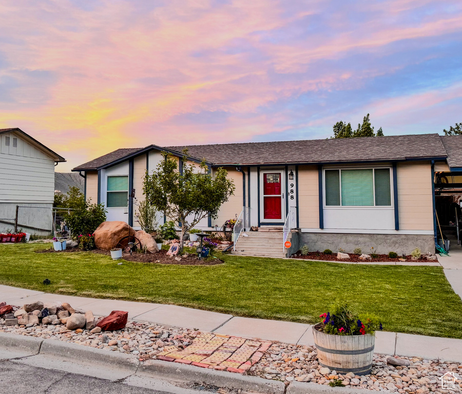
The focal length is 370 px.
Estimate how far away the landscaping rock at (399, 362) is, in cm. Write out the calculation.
Opposite edges: (386, 360), (410, 364)
Physical size ≈ 26.9 cm
Apparent size = sqrt((410 - 386)^2 + (364 - 360)^2) = 24 px
Depth = focal length * physical size / apparent size = 370 * 26.9 / 24 = 414.7 cm
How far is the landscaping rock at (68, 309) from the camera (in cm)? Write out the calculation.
Opposite edges: (63, 302), (72, 313)
Physical size ≈ 22.7 cm
Apparent size = sqrt((72 - 63)^2 + (313 - 302)^2) = 14 px
Depth = focal length * physical size / apparent size = 370 * 22.7 / 14 = 599.9 cm
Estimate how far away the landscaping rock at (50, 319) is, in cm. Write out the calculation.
Opposite edges: (41, 321), (57, 319)
Physical size ≈ 23.6 cm
Apparent size = sqrt((57 - 41)^2 + (321 - 319)^2) = 16 px
Depth = focal length * physical size / apparent size = 370 * 23.6 / 16 = 545.8 cm
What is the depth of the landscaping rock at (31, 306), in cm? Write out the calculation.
Opposite edges: (23, 309), (43, 304)
Physical size ≈ 32.0 cm
Apparent size = sqrt((43 - 23)^2 + (309 - 304)^2) = 21 px
Depth = focal length * physical size / apparent size = 370 * 32.0 / 21 = 563.8 cm
